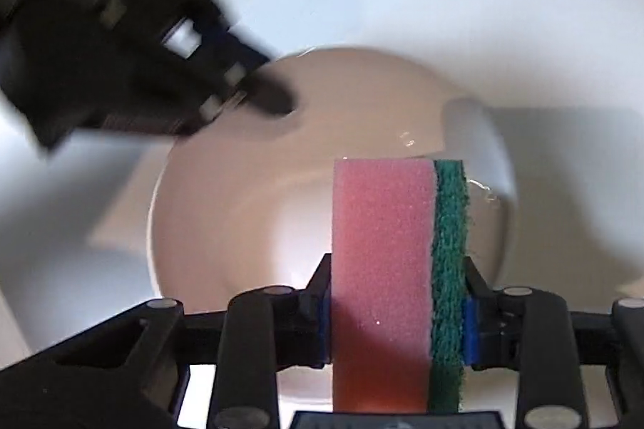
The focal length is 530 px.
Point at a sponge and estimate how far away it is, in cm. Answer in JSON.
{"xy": [399, 212], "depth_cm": 11.9}
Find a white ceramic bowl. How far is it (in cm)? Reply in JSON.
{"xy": [240, 206], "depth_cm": 26.9}
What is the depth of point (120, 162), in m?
0.333
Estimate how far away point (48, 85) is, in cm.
12.5
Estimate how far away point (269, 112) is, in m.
0.247
